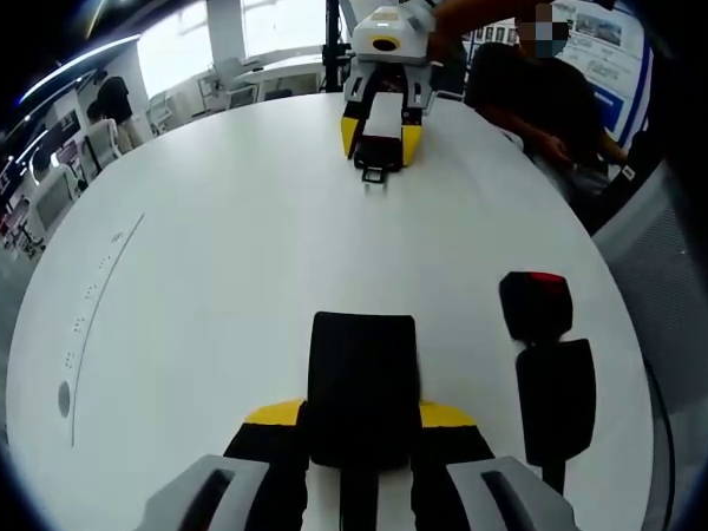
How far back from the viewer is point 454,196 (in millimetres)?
224

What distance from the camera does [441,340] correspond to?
0.14 meters

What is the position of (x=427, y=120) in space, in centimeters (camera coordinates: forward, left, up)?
(36.4, -12.5, 25.1)

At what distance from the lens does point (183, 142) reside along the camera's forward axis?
390 mm

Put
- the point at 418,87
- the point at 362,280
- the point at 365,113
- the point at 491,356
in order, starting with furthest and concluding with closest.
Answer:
the point at 365,113
the point at 418,87
the point at 362,280
the point at 491,356

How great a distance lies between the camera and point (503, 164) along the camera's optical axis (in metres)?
0.28

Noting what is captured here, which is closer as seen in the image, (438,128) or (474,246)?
(474,246)

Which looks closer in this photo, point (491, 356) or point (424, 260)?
point (491, 356)

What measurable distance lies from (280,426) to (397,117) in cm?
44.2

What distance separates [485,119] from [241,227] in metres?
0.52

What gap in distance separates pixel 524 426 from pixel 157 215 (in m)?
0.40

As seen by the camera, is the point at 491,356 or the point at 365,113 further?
the point at 365,113

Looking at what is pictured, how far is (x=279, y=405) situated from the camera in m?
0.09

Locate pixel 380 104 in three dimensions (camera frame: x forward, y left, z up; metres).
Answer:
(0.422, -0.052, 0.325)

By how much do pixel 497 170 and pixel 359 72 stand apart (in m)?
0.21

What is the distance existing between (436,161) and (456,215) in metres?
0.10

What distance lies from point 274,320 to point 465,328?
0.398 ft

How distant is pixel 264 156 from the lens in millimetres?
287

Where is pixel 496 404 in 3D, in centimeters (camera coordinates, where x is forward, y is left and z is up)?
(11.1, -8.3, -7.9)

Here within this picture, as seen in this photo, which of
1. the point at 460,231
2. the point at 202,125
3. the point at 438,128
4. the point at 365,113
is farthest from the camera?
the point at 202,125

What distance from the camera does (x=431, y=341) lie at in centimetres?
13.8

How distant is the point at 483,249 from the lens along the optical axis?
18.3 cm

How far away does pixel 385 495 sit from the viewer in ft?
0.28
